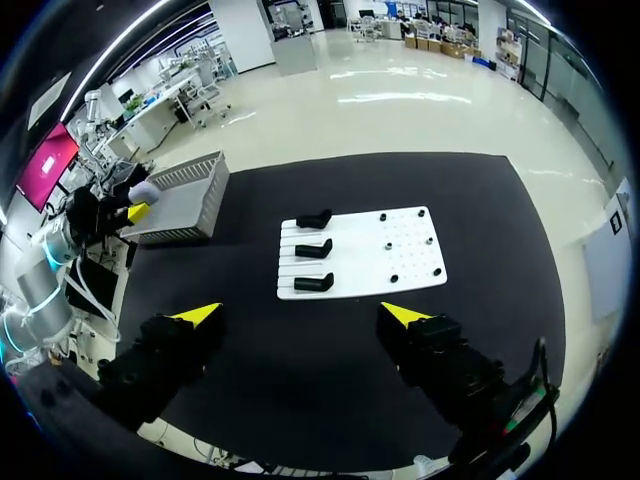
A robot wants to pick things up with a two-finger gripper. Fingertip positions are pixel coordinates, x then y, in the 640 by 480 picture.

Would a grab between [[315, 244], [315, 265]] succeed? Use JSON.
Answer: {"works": true}

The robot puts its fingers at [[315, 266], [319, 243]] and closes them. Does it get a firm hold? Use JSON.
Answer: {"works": true}

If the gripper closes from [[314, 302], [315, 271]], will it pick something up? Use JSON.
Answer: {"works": true}

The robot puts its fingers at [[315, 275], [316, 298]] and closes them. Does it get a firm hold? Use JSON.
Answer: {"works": true}

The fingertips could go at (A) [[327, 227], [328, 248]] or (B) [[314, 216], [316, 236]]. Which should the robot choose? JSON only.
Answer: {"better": "B", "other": "finger_hits_object"}

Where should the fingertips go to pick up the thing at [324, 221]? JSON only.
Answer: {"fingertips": [[292, 229], [337, 217]]}

